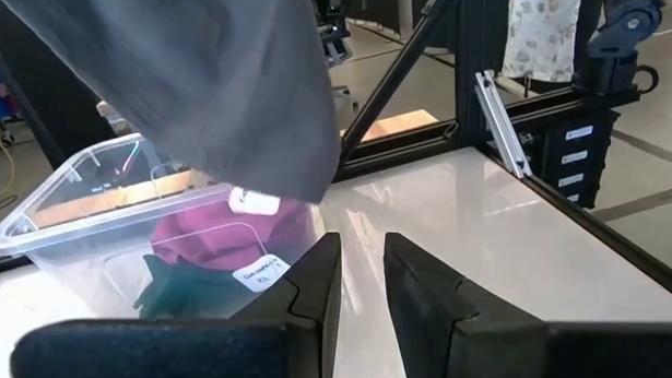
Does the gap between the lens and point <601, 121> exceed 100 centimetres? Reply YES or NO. NO.
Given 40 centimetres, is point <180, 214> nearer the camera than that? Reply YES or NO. YES.
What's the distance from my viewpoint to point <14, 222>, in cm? 27.3 centimetres.
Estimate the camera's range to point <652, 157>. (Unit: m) 1.719 metres.
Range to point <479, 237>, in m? 0.377 metres.
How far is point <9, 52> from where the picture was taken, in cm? 254.7 centimetres.
